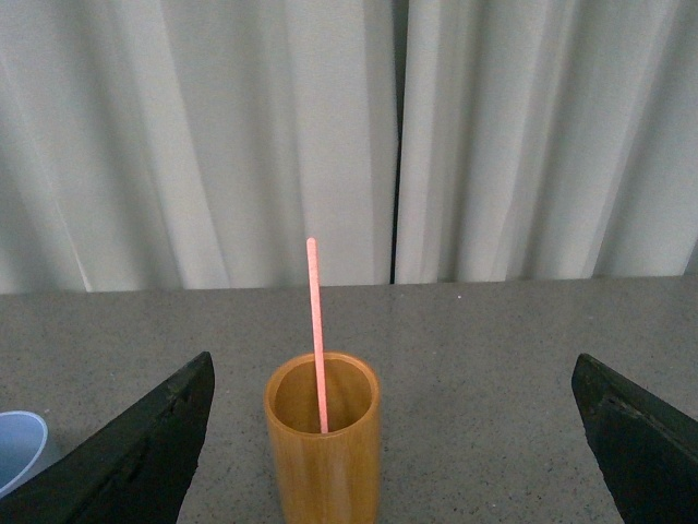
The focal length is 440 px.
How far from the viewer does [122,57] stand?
20.54 inches

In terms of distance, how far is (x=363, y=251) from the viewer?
25.06 inches

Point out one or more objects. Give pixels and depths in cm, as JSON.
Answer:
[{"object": "holder", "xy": [324, 480], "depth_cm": 28.3}, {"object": "chopstick", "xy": [317, 329], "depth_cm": 32.9}]

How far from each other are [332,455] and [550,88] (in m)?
0.51

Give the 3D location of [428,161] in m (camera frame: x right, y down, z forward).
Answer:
(0.102, -0.139, 0.566)

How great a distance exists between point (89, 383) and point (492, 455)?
1.444 feet

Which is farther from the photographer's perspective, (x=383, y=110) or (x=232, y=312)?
(x=232, y=312)

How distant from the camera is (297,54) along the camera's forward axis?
1.646 ft

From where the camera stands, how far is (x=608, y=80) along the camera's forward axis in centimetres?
53.6

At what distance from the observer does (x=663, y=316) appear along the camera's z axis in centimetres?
58.4

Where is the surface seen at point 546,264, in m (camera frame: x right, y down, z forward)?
(0.315, -0.005, 0.693)

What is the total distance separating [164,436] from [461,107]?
1.882 ft

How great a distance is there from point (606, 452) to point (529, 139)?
545 millimetres

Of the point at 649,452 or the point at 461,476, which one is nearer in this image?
the point at 649,452

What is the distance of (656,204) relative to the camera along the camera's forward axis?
0.63 m

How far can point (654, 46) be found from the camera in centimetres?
49.9

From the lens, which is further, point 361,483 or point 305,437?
point 361,483

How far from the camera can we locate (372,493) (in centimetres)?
32.2
